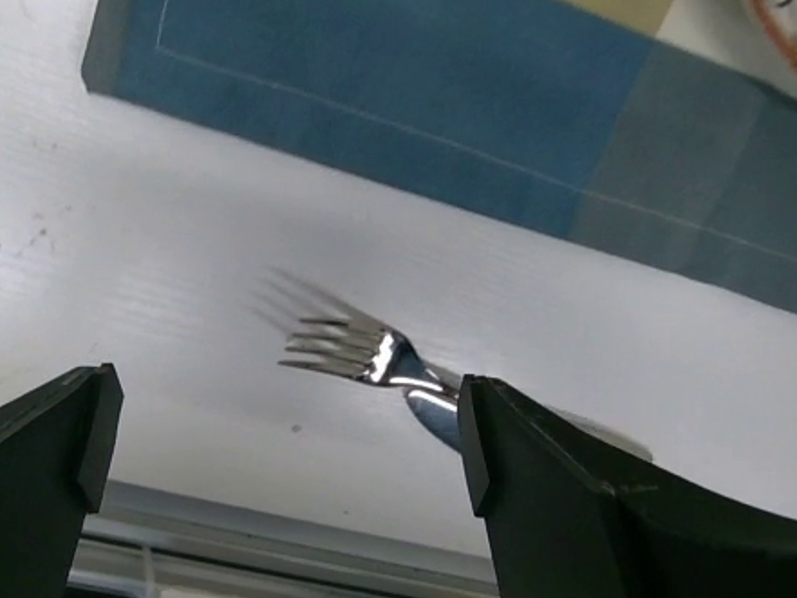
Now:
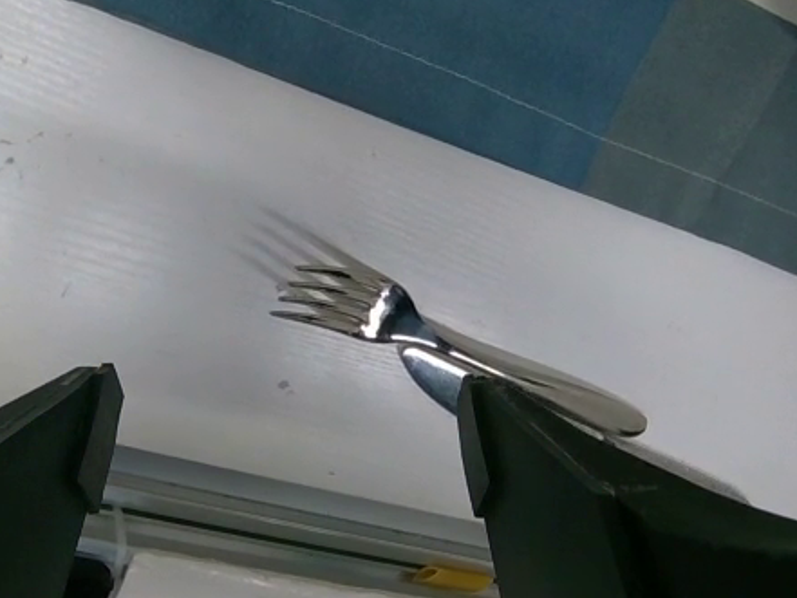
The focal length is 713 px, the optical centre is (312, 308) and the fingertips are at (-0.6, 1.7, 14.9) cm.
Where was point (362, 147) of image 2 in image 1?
[358, 208]
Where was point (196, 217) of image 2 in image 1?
[208, 277]
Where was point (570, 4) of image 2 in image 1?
[543, 72]
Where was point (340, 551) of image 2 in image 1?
[360, 589]
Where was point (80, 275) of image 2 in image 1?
[106, 332]
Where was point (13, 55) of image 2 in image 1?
[45, 141]
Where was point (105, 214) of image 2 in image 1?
[127, 276]
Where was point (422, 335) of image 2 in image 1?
[425, 378]
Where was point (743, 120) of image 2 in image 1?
[720, 168]
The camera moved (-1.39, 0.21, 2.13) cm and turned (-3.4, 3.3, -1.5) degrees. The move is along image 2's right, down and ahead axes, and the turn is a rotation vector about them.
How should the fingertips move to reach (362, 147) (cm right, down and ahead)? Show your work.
Match in image 1: (358, 208)
Lens distortion: small
Without the rotation = (358, 208) rotated by (3.4, -3.3, 1.5) degrees = (320, 165)
Shift in x = 320 - 362 = -42 px
Pixels from centre = 320 - 312 = 8 px
Depth = (focal length * move right - pixels from centre * move ahead) / shift = (713 * (-1.39) - 8 * 2.13) / (-42) = (-991.07 - 17.04) / (-42) = -1008.11 / (-42) = 24.0 cm
Right of the camera = (x - centre x) * depth / focal length = (362 - 312) * 24.0 / 713 = 1.7 cm
Down from the camera = (y - centre y) * depth / focal length = (147 - 308) * 24.0 / 713 = -5.4 cm
Offset = (right, down, depth) - fingertips = (1.7, -5.4, 24.0) - (-0.6, 1.7, 14.9) = (2.3, -7.1, 9.1) cm
Would closing now pinch that exact spot? no
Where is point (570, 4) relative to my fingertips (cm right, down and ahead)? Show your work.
Match in image 1: (543, 72)
Lens distortion: small
Without the rotation = (543, 72) rotated by (3.4, -3.3, 1.5) degrees = (509, 34)
Shift in x = 509 - 570 = -61 px
Pixels from centre = 509 - 312 = 197 px
Depth = (focal length * move right - pixels from centre * move ahead) / shift = (713 * (-1.39) - 197 * 2.13) / (-61) = (-991.07 - 419.61) / (-61) = -1410.68 / (-61) = 23.1 cm
Right of the camera: about 8.4 cm
Down from the camera: about -10.0 cm
Offset = (right, down, depth) - fingertips = (8.4, -10.0, 23.1) - (-0.6, 1.7, 14.9) = (9.0, -11.7, 8.2) cm
Would closing now pinch that exact spot? no
